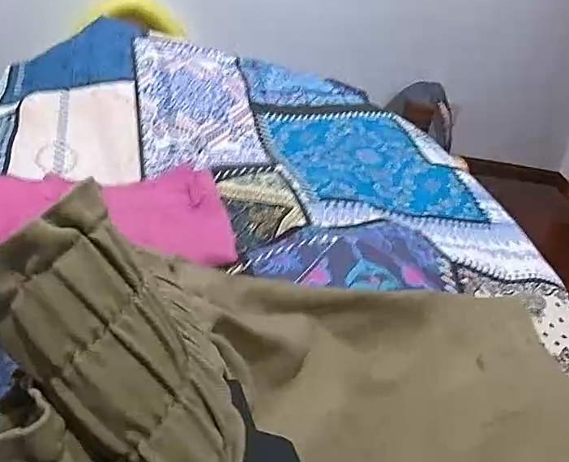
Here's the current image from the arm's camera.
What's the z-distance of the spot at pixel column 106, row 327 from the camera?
7.3 cm
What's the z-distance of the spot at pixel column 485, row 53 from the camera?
182.7 cm
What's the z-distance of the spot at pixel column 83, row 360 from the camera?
6.9 cm
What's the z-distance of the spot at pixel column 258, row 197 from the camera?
53.3 cm
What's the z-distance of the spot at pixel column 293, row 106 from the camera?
76.1 cm
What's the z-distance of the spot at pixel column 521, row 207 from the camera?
202.7 cm
